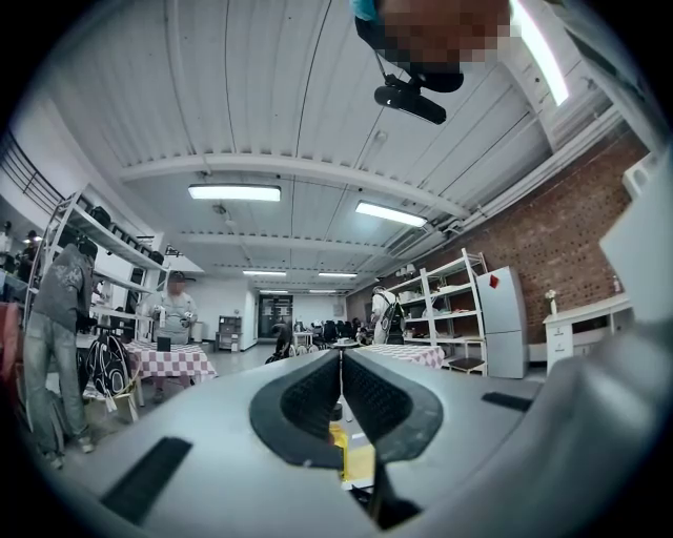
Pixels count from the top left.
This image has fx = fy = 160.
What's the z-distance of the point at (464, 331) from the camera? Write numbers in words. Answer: Two hundred forty-eight centimetres.
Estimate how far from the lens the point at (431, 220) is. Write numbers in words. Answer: Two hundred ninety-two centimetres.
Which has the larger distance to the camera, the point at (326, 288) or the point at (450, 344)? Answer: The point at (326, 288).
